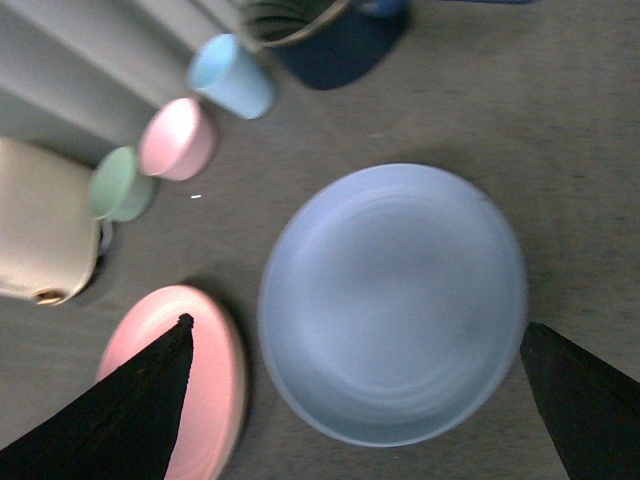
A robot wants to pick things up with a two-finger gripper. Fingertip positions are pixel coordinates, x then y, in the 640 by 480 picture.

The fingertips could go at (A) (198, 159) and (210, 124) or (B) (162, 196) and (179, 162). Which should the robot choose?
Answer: B

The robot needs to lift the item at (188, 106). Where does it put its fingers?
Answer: [[186, 129], [198, 101]]

